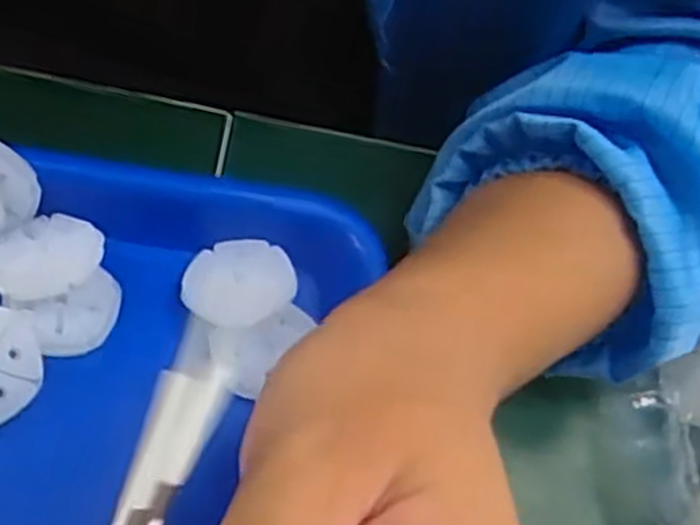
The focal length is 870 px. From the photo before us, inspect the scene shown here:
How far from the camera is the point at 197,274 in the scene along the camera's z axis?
0.979 feet

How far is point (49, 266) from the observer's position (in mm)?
278

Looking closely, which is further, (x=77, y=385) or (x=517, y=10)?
(x=517, y=10)

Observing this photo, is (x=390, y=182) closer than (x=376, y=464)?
No

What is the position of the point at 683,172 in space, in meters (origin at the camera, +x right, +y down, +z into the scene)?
(0.098, -0.027, 0.273)

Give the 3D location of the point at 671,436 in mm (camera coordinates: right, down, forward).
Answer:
(108, 60, 310)

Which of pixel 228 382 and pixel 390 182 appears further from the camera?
pixel 390 182

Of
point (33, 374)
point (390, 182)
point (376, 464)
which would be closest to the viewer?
point (376, 464)

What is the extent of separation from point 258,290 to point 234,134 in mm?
81

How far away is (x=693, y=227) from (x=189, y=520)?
177 millimetres

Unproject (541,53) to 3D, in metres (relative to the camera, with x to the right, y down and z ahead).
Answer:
(0.073, -0.081, 0.350)

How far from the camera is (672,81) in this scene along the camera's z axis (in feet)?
0.893

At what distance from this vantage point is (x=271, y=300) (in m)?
0.293

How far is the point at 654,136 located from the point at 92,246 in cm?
17.9

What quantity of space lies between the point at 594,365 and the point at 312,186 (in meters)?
0.120

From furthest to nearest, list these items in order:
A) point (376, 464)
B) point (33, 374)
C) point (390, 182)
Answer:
point (390, 182), point (33, 374), point (376, 464)

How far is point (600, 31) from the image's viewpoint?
0.334 meters

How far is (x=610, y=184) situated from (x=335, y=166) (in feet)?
0.355

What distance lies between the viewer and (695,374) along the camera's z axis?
320mm

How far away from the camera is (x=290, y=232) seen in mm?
314

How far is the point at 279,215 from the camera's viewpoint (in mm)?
315

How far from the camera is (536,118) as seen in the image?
27.9 cm

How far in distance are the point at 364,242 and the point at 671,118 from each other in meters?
0.102
